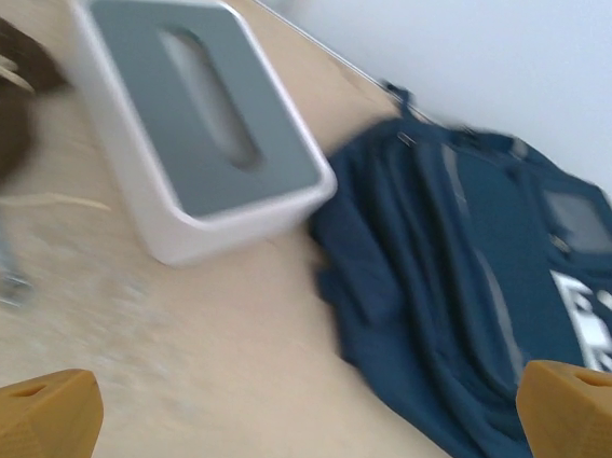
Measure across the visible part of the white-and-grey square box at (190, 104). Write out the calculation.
Real size ≈ 13.0 cm
Edge pixels: (101, 145), (271, 68)
Apparent size = sqrt((271 - 101)^2 + (145 - 68)^2) = 187 px
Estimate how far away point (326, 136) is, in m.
0.407
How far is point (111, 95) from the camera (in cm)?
23.5
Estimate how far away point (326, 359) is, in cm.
30.1
